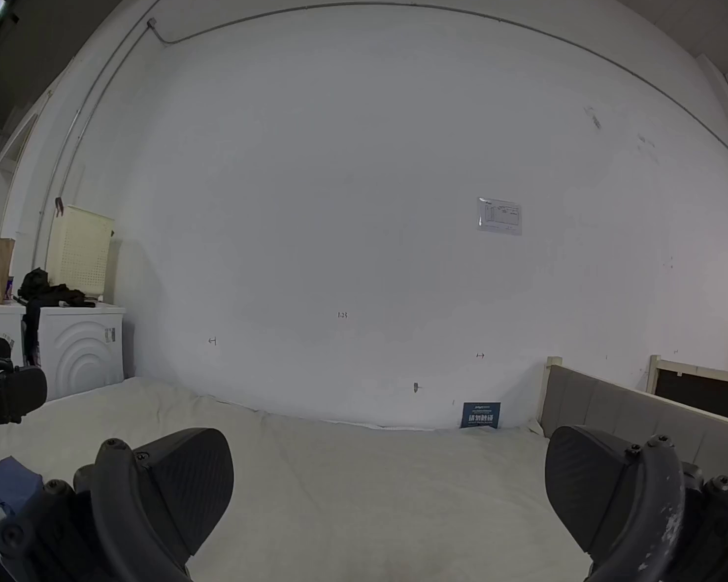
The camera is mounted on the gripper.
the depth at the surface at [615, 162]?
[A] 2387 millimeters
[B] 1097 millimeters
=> [B] 1097 millimeters
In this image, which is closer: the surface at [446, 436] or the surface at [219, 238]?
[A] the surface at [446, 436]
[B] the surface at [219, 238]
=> [A] the surface at [446, 436]
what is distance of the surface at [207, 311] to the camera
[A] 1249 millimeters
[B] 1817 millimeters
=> [A] 1249 millimeters
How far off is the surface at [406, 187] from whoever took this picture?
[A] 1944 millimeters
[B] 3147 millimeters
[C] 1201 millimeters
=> [C] 1201 millimeters
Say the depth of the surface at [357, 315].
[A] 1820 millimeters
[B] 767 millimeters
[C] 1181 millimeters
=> [C] 1181 millimeters
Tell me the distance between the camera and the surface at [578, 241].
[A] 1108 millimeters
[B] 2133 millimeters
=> [A] 1108 millimeters
